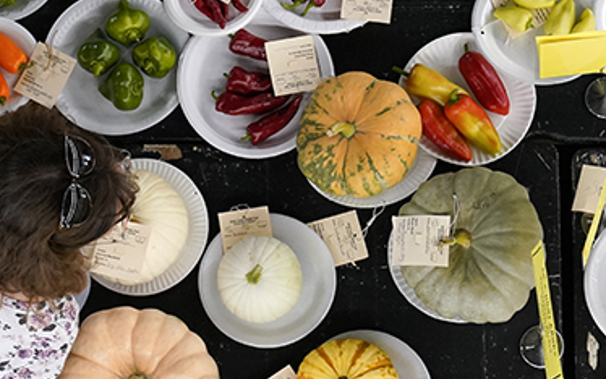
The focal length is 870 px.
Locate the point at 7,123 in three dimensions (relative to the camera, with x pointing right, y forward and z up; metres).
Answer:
(-0.64, 1.93, 0.14)

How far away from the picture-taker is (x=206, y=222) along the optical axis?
2.73 metres

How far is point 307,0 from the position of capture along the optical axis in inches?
108

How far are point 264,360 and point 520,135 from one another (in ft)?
3.45

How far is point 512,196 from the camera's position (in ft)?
8.20

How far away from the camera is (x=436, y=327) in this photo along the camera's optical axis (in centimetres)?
268

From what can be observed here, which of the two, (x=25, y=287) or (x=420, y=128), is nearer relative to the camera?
(x=25, y=287)

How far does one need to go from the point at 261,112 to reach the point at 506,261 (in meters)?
0.90

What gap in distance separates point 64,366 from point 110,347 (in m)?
0.15

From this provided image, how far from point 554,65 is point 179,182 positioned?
1.21 metres

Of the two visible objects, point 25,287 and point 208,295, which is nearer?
point 25,287

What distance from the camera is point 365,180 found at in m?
2.55

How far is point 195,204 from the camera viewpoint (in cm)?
274

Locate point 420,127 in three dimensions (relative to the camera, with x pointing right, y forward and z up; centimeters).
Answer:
(35, 258, 19)

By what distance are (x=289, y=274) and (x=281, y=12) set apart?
32.8 inches

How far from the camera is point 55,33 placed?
109 inches

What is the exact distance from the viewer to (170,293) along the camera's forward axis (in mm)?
2758

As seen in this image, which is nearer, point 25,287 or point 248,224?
point 25,287

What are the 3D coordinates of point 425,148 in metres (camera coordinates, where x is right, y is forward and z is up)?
(0.38, 2.68, 0.13)

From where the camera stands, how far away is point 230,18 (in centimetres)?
275

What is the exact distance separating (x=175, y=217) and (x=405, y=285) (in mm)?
722
